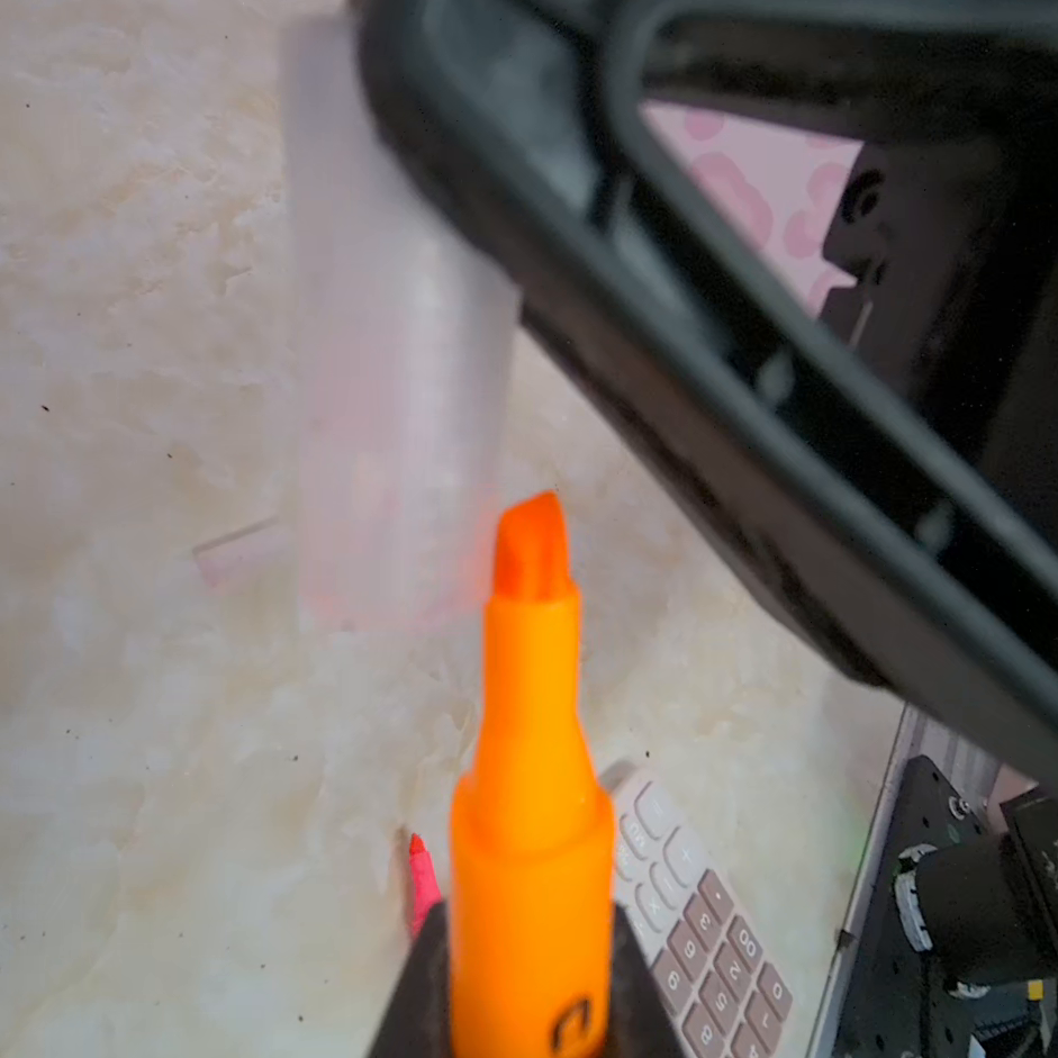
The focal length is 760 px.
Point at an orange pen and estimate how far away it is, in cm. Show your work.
Position in the image: (560, 957)
Endpoints: (450, 840), (611, 842)
Size in pixels = sqrt((611 - 450)^2 + (842 - 840)^2) = 161 px
True size ≈ 1.4 cm
Distance = focal length * true size / size in pixels = 760 * 1.4 / 161 = 6.6 cm
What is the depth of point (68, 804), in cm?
23.0
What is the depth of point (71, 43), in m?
0.38
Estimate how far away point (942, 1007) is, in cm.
37.1
